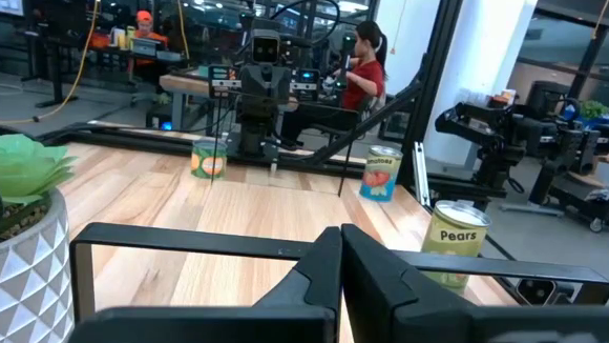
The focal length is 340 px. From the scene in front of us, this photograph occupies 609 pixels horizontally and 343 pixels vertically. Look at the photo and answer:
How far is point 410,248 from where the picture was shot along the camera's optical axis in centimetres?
51.0

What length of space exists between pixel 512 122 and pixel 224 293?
76.5cm

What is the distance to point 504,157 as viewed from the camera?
2.679 ft

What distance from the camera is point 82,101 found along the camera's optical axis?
3.398 metres

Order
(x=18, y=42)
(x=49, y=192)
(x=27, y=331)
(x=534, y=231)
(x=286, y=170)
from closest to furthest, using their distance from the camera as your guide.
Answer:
(x=27, y=331)
(x=49, y=192)
(x=286, y=170)
(x=534, y=231)
(x=18, y=42)

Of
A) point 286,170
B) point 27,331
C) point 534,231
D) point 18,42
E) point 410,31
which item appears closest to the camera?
point 27,331

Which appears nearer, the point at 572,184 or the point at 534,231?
the point at 534,231

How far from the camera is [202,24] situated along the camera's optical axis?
10.876 ft

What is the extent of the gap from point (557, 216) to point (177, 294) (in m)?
3.932

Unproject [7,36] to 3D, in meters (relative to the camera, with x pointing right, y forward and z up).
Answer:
(-3.049, 3.523, 1.385)

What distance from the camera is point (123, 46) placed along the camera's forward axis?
10.635 ft

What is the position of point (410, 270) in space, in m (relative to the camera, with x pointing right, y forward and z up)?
(0.023, 0.072, -0.021)

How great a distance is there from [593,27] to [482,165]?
11.530 ft

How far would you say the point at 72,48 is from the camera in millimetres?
3376

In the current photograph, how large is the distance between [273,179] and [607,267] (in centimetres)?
290.1

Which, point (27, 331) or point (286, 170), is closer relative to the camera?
point (27, 331)

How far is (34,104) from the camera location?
3102mm

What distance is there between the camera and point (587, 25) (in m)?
3.192

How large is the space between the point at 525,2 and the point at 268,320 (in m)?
3.305

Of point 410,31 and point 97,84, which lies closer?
point 410,31

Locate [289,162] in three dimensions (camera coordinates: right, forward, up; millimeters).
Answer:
(-34, 770, 20)

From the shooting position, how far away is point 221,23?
3.312 m

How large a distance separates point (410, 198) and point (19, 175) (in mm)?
660
